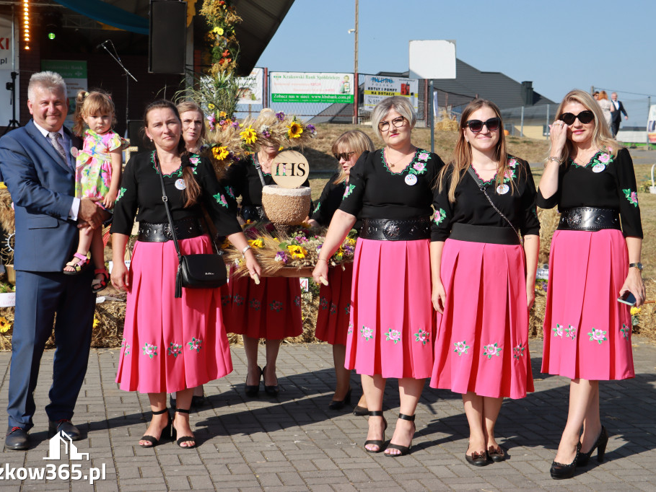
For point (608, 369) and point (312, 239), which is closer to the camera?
point (608, 369)

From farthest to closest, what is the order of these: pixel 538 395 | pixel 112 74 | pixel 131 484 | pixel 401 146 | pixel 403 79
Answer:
1. pixel 403 79
2. pixel 112 74
3. pixel 538 395
4. pixel 401 146
5. pixel 131 484

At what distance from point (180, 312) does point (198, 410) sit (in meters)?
1.17

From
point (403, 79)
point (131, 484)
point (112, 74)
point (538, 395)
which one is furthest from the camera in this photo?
point (403, 79)

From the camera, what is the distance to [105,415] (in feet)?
15.8

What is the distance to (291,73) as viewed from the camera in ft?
74.9

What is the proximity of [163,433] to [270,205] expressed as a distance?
1.58m

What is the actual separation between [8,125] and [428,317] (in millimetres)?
14074

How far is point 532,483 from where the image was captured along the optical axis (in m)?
3.73

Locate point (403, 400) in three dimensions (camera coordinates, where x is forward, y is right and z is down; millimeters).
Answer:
(4230, 443, 902)

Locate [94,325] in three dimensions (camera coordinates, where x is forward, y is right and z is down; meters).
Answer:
(6.72, -2.19, 0.75)

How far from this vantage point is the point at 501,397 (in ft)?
13.0

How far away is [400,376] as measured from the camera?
414 centimetres

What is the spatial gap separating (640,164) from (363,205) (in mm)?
16484

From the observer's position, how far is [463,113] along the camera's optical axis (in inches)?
158

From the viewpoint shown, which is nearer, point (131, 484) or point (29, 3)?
point (131, 484)

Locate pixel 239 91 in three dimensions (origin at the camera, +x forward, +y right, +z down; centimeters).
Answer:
(1185, -146, -253)

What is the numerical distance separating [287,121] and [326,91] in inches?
745

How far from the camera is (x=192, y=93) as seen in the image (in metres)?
12.1

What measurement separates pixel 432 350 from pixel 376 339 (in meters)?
0.34

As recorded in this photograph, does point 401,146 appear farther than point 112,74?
No

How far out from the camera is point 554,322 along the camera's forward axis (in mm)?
3947

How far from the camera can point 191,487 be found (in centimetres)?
359
